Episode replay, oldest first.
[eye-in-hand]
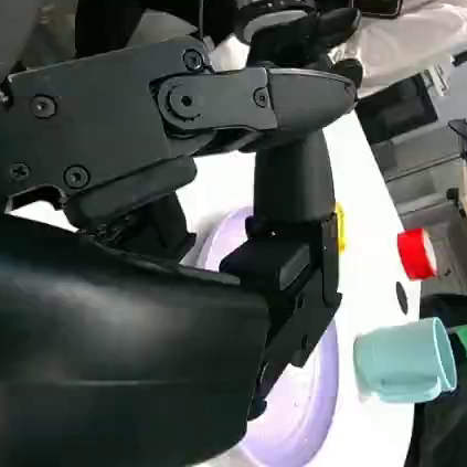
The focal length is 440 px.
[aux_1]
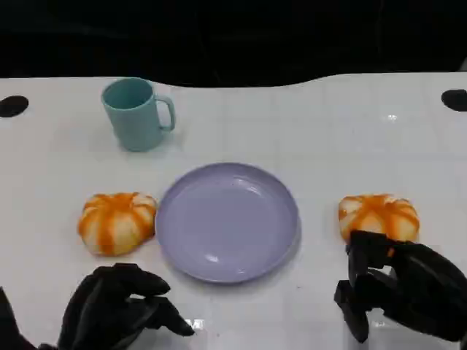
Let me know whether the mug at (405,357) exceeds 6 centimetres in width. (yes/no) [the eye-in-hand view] yes
